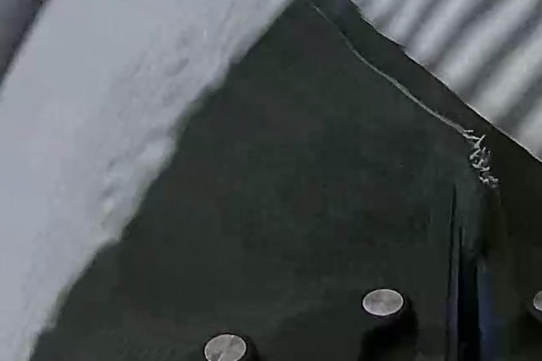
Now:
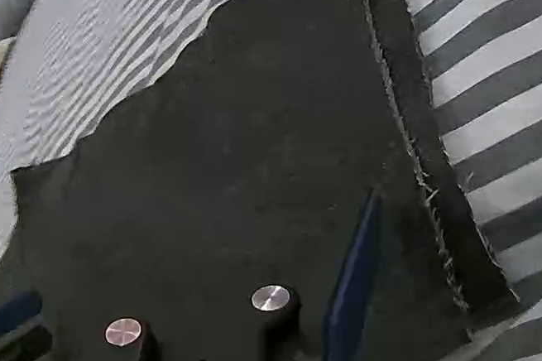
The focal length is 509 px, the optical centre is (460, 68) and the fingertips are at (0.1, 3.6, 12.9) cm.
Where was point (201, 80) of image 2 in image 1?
[180, 201]
